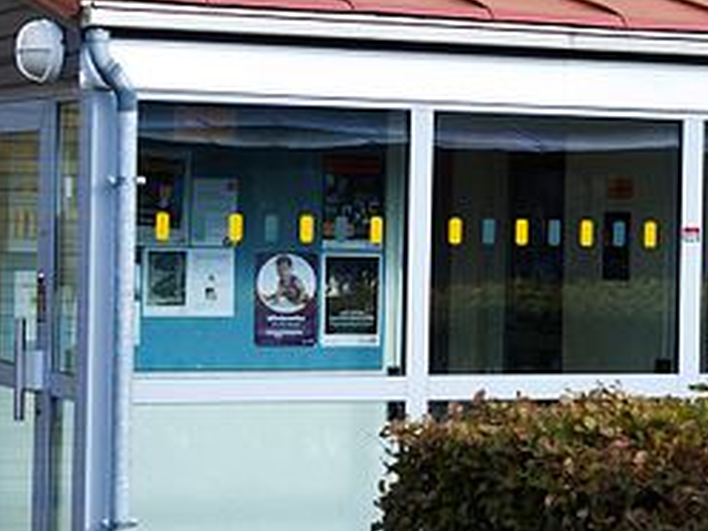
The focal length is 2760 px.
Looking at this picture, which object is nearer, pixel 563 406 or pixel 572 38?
pixel 563 406

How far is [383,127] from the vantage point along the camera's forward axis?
36.5 feet

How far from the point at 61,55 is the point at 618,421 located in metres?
4.01

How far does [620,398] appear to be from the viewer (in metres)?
7.92

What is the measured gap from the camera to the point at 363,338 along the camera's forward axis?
11243 millimetres

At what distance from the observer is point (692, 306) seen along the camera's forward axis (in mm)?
11806

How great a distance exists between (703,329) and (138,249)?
2.60 meters

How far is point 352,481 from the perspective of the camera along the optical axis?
36.8 feet

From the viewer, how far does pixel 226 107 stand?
10.8 m

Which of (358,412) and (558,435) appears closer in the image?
(558,435)

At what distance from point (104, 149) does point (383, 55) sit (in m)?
1.23

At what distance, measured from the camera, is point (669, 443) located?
6890 millimetres

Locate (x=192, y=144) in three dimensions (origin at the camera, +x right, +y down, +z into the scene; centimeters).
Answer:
(-63, -47, 1079)

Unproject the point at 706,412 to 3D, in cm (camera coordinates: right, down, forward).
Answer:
(94, 39, 740)

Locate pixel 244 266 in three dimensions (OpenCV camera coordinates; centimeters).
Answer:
(-44, 1, 1103)

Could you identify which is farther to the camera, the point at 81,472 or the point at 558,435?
the point at 81,472

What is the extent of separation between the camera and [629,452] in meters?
6.90

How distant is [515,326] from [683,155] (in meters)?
1.04

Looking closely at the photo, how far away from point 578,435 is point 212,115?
383 centimetres

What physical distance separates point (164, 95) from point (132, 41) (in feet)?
0.79

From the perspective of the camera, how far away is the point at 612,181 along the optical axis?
11620 mm
